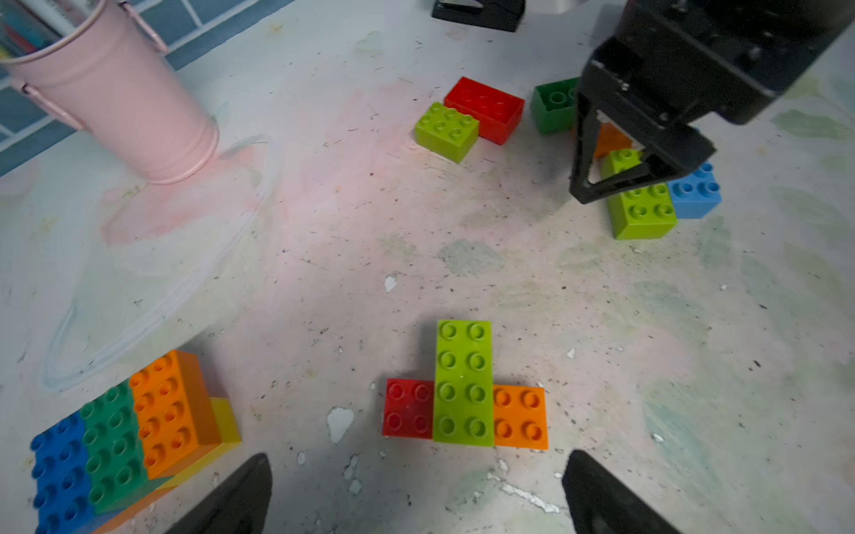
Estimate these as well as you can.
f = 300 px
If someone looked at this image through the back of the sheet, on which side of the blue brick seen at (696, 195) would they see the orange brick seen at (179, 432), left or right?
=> right
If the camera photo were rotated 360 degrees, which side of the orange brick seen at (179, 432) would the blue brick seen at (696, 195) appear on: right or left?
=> right
